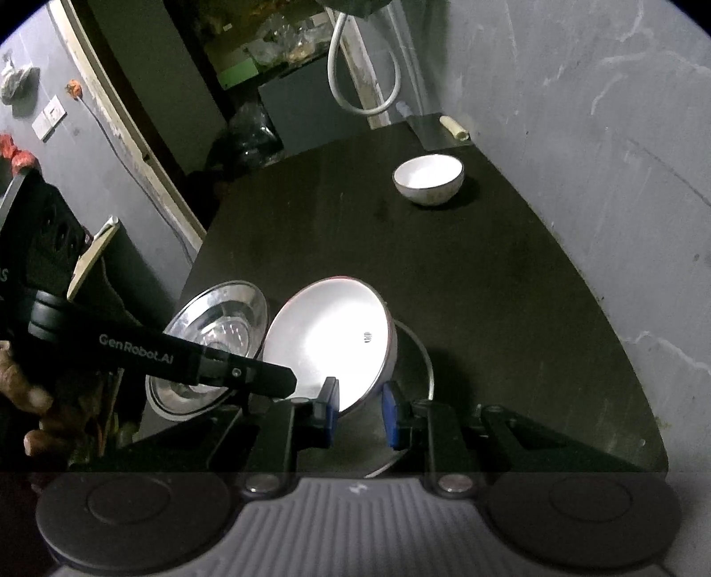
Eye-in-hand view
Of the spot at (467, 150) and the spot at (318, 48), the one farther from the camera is the spot at (318, 48).
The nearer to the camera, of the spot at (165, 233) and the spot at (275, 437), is the spot at (275, 437).
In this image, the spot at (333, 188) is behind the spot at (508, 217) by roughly 5.9 inches.
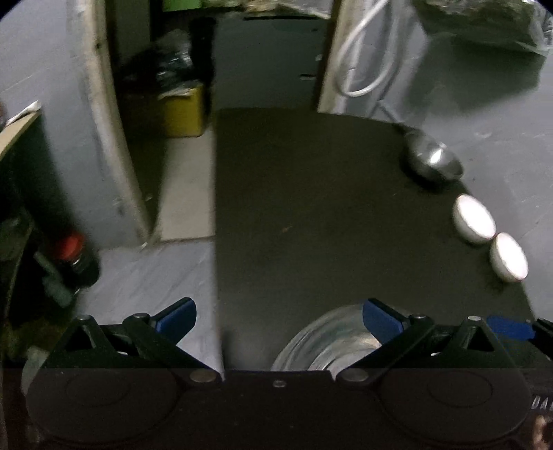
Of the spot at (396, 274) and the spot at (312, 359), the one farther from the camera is the spot at (396, 274).
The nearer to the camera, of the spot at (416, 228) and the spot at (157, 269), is the spot at (416, 228).
